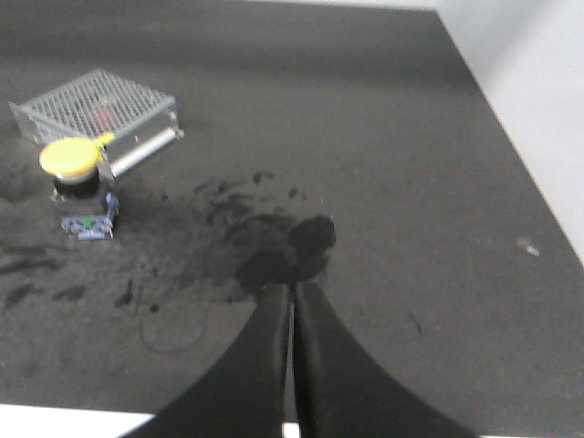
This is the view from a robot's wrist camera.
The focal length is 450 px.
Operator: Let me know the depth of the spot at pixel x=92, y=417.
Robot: The spot at pixel x=92, y=417 sits about 241 mm away.
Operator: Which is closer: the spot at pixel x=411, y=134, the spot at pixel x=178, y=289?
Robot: The spot at pixel x=178, y=289, it seems.
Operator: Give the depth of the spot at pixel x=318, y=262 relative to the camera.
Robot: Around 357 mm.
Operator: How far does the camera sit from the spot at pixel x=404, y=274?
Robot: Estimated at 353 mm.
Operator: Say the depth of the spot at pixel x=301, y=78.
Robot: It's about 585 mm away.
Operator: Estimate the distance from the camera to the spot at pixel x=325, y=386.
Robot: About 72 mm from the camera.
